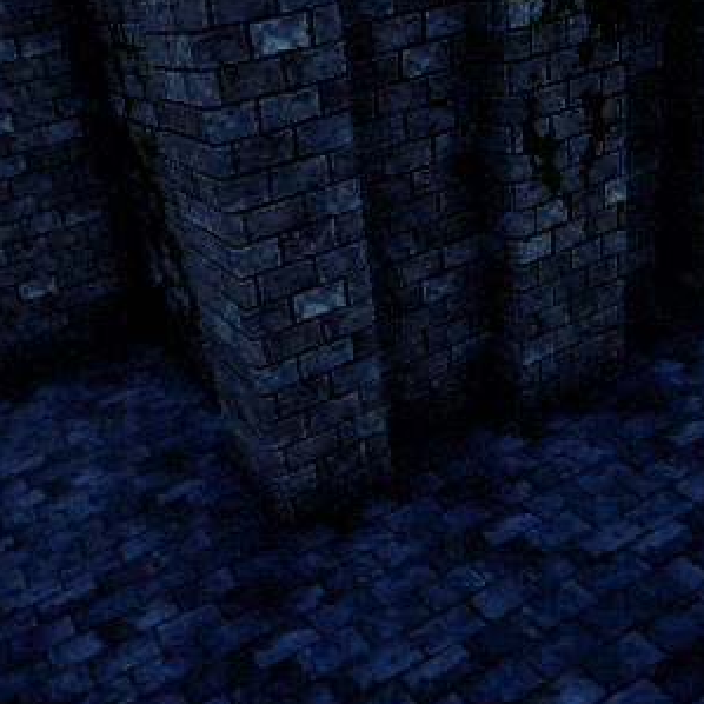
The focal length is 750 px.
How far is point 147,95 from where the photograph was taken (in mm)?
5138

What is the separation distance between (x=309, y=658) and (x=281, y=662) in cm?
14

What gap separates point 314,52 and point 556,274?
240cm

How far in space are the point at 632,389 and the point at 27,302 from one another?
16.5 feet

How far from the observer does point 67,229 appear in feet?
21.5

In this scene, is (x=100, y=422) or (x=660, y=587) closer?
(x=660, y=587)

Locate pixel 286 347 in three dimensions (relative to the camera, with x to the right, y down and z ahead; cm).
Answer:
(-40, -4, 433)

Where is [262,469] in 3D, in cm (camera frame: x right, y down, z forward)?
(-59, 71, 483)

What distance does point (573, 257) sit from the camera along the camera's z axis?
5367 mm

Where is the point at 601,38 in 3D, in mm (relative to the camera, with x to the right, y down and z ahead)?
(1491, -1944, 4792)

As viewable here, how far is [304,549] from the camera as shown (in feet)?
15.5

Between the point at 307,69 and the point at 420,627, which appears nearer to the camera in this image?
the point at 307,69

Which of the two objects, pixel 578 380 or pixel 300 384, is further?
pixel 578 380

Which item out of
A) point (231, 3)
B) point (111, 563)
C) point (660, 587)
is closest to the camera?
point (231, 3)

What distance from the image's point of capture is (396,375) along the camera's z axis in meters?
5.29

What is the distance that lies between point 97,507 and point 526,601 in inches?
108

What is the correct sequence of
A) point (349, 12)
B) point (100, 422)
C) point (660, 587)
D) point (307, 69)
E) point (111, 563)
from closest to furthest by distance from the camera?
point (307, 69), point (349, 12), point (660, 587), point (111, 563), point (100, 422)

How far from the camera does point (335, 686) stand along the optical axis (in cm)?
395

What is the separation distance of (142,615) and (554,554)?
2307 mm

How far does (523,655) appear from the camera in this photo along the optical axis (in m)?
4.07

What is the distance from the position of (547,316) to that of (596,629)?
2020 millimetres

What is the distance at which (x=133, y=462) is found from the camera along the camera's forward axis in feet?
18.3

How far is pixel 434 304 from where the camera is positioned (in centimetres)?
524
